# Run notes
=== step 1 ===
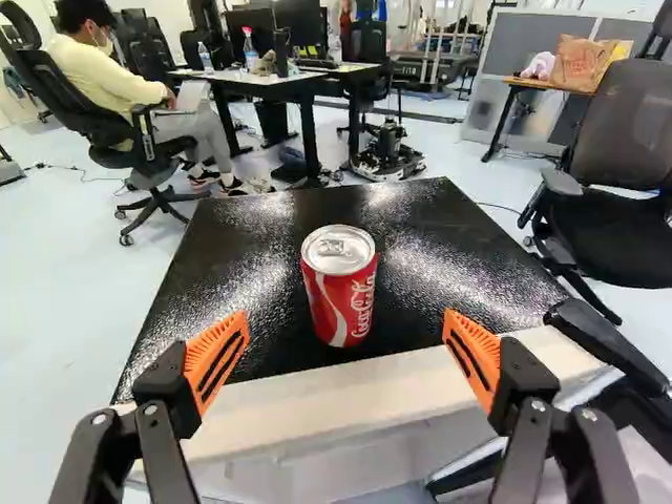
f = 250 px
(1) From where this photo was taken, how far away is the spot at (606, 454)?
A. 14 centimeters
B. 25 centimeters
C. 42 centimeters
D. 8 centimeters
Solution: D
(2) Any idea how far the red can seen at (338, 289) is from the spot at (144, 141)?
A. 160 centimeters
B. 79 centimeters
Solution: A
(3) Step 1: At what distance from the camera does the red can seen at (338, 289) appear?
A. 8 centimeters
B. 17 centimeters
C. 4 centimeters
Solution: B
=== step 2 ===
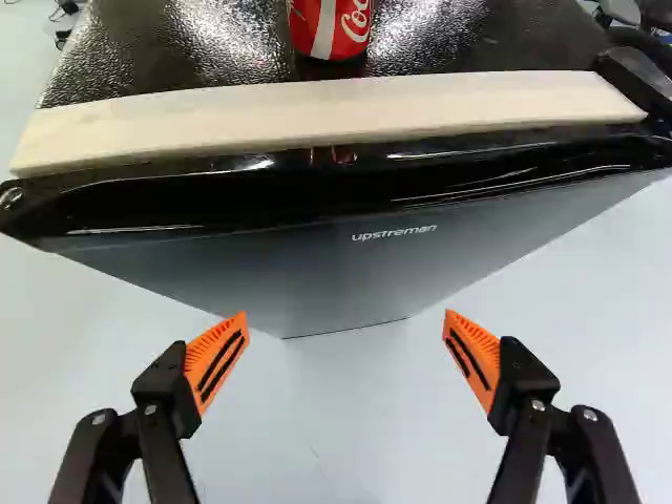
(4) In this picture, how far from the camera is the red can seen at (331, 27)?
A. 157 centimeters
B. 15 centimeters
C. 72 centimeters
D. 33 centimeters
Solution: B
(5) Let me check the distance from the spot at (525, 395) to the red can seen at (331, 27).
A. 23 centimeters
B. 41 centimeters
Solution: A
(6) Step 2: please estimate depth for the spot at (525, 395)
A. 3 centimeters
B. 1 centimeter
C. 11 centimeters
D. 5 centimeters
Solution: C
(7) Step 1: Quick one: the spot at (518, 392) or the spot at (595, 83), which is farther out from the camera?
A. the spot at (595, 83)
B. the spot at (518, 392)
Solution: A
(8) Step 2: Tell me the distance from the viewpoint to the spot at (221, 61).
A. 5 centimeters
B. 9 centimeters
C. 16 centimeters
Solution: C
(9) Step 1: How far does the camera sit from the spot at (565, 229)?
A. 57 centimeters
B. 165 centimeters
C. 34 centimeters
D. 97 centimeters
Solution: D
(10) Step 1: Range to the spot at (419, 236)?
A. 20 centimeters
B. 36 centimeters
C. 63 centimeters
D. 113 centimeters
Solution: B
